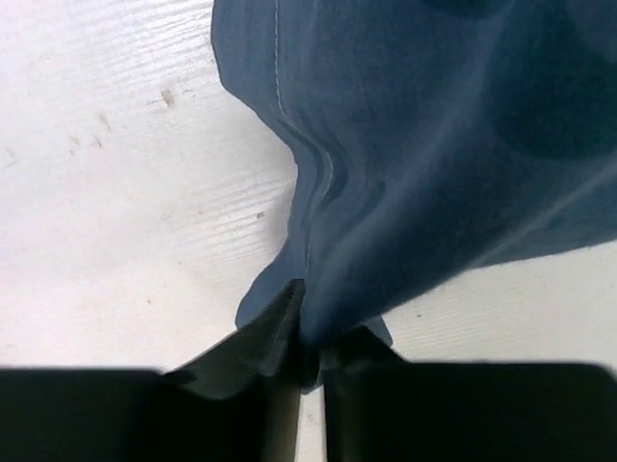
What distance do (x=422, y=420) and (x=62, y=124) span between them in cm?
20.8

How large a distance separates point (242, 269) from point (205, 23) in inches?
4.26

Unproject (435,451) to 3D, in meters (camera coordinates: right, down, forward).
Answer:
(0.010, 0.017, 0.035)

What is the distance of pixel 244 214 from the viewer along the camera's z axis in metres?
0.21

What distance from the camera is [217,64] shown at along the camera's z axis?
18.6 cm

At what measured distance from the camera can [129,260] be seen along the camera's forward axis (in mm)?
226

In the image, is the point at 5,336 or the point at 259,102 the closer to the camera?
the point at 259,102

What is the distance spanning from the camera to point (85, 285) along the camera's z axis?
233 millimetres

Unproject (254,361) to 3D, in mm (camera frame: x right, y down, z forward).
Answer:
(-10, 24, 86)

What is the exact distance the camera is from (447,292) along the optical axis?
0.737ft

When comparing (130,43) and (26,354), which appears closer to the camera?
(130,43)

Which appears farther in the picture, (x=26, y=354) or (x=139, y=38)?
(x=26, y=354)

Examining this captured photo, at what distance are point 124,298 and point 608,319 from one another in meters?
0.24

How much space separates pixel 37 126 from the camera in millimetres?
201

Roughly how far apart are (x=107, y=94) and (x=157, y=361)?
0.451ft

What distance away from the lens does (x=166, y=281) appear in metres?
0.23

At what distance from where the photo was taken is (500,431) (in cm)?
3.5

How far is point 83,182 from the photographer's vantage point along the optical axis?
210 mm

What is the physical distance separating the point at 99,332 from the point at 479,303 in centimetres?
19.4

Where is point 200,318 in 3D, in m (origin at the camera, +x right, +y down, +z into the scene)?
(-0.054, 0.044, 0.238)
